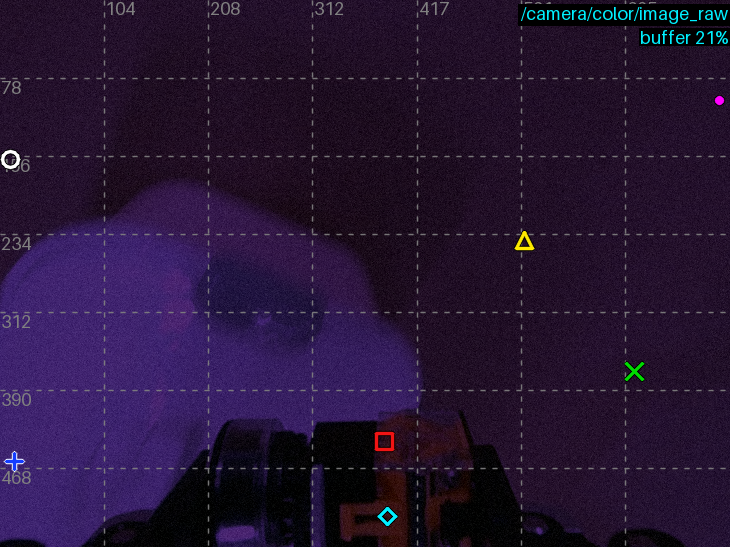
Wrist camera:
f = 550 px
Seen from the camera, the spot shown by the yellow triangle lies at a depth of forty-five centimetres.
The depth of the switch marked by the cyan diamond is thirteen centimetres.
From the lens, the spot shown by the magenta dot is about forty centimetres away.
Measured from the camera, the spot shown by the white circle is forty centimetres away.
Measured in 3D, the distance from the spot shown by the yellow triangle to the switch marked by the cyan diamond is thirty-six centimetres.
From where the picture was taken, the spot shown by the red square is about fourteen centimetres away.
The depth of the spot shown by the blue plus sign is thirty-four centimetres.
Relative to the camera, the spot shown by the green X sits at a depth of fifty-four centimetres.
